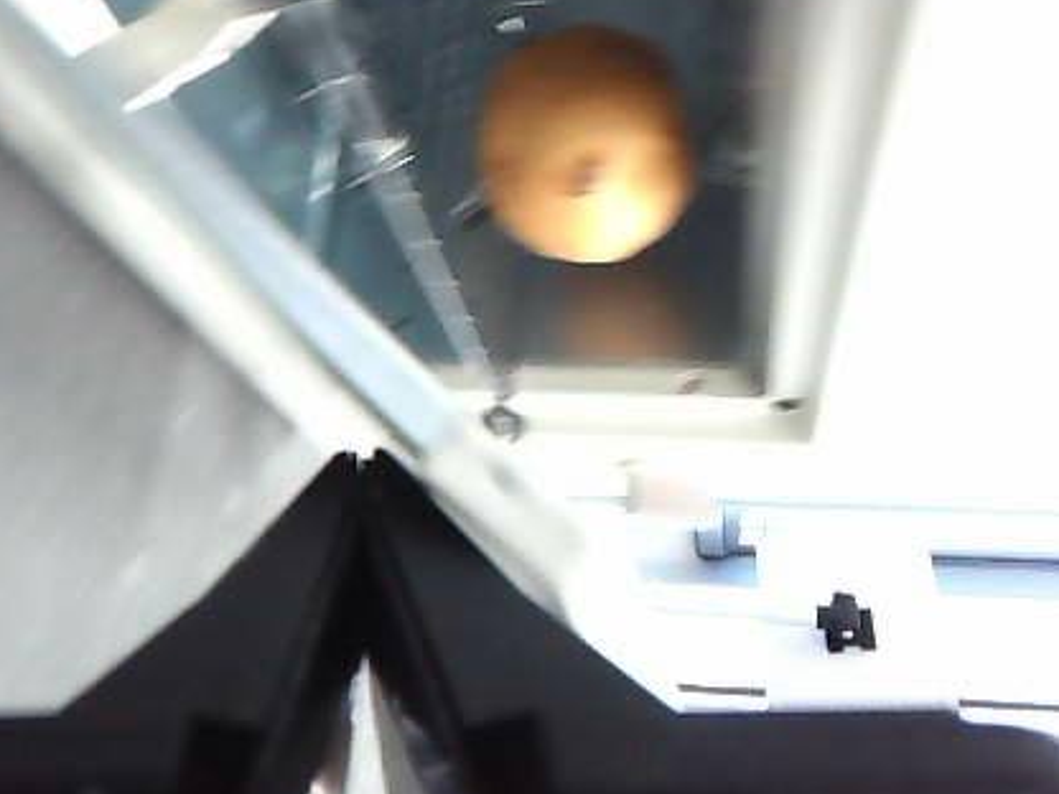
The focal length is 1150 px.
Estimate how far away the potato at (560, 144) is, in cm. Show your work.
Real size ≈ 5.7 cm
Opposite edges: (476, 142), (690, 149)
Apparent size = √((690 − 476)² + (149 − 142)²) = 214 px
Distance = focal length × real size / apparent size = 1150 × 5.7 / 214 = 30.6 cm
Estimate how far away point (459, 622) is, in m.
0.090
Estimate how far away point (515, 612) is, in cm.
9.2
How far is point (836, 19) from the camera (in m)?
0.196
